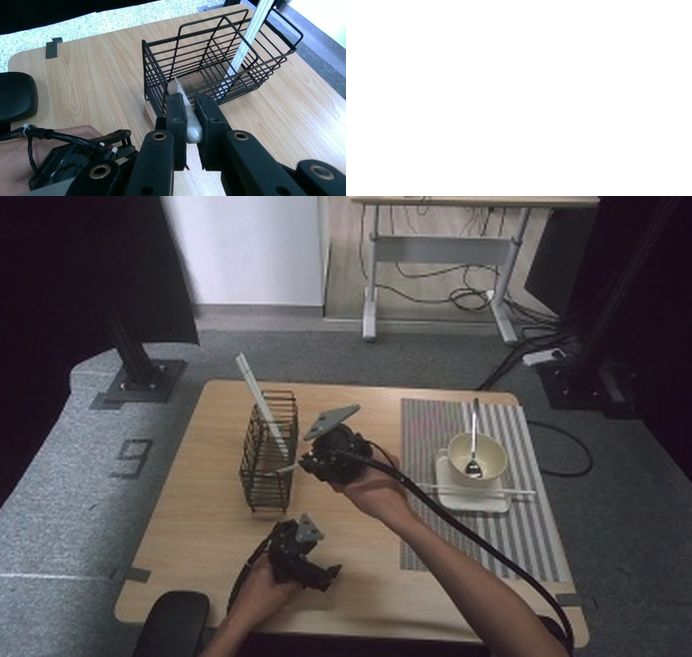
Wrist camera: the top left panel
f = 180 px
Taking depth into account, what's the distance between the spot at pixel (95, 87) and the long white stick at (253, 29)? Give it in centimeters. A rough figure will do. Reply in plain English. The distance of the spot at pixel (95, 87) from the long white stick at (253, 29) is about 28 cm.
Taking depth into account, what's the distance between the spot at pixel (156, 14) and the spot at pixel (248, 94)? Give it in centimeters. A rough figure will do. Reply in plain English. The distance of the spot at pixel (156, 14) from the spot at pixel (248, 94) is about 127 cm.
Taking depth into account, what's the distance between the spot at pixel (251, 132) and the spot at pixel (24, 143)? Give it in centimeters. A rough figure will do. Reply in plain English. The distance of the spot at pixel (251, 132) from the spot at pixel (24, 143) is about 32 cm.
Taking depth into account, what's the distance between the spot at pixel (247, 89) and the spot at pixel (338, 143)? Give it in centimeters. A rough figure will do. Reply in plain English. The distance of the spot at pixel (247, 89) from the spot at pixel (338, 143) is about 18 cm.
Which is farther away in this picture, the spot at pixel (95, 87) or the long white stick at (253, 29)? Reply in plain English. Seen from the camera, of the spot at pixel (95, 87) and the long white stick at (253, 29) the further one is the spot at pixel (95, 87).
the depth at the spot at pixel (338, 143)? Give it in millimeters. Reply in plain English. Relative to the camera, the spot at pixel (338, 143) sits at a depth of 317 mm.
